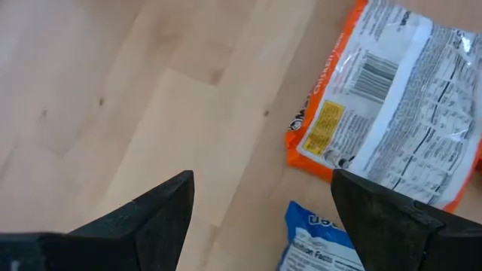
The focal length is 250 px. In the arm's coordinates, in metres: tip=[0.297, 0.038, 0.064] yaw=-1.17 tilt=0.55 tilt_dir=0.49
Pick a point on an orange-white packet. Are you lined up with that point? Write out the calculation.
Orange-white packet: at (398, 143)
Spot straight below the gripper: (262, 183)
Error right in the picture ≈ 0.083 m
Error up in the picture ≈ 0.024 m
Picture right, in the arm's axes = (cos(yaw), sin(yaw)) = (cos(-1.17), sin(-1.17)) = (0.390, -0.921)
Picture up, in the arm's axes = (-sin(yaw), cos(yaw)) = (0.921, 0.390)
Move = error right × picture right + error up × picture up = 0.083 × (0.390, -0.921) + 0.024 × (0.921, 0.390) = (0.054, -0.067) m
Target = tip + move = (0.297, 0.038) + (0.054, -0.067) = (0.351, -0.029) m
Distance to move = √(0.054² + (-0.067)²) = 0.086 m
Lined up (within 0.02 m)? 0.086 ≥ 0.02, so no
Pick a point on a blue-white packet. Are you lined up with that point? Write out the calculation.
Blue-white packet: at (320, 241)
Spot straight below the gripper: (262, 183)
Error right in the picture ≈ 0.033 m
Error up in the picture ≈ -0.035 m
Picture right, in the arm's axes = (cos(yaw), sin(yaw)) = (cos(-1.17), sin(-1.17)) = (0.390, -0.921)
Picture up, in the arm's axes = (-sin(yaw), cos(yaw)) = (0.921, 0.390)
Move = error right × picture right + error up × picture up = 0.033 × (0.390, -0.921) + (-0.035) × (0.921, 0.390) = (-0.019, -0.044) m
Target = tip + move = (0.297, 0.038) + (-0.019, -0.044) = (0.278, -0.006) m
Distance to move = √((-0.019)² + (-0.044)²) = 0.048 m
Lined up (within 0.02 m)? 0.048 ≥ 0.02, so no
